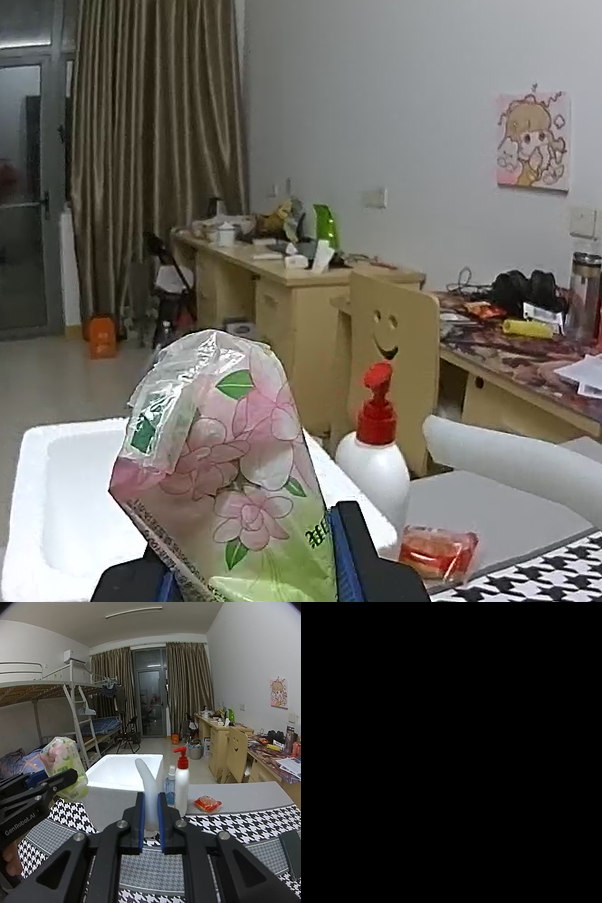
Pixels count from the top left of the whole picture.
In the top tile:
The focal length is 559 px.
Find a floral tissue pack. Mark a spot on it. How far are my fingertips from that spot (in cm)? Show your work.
Where the fingertips would meet: at (256, 518), depth ≈ 13.1 cm
Floral tissue pack: at (231, 513), depth ≈ 10.2 cm
Forward = object depth − fingertip depth = 10.2 − 13.1 = -2.9 cm
Right of the fingertips ≈ -0.5 cm
Down from the fingertips ≈ -0.8 cm
Distance = √(forward² + right² + down²) = √((-2.9)² + (-0.5)² + (-0.8)²) = 3.0 cm
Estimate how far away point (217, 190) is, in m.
3.735
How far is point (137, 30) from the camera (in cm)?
318.9
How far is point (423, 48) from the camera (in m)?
1.832
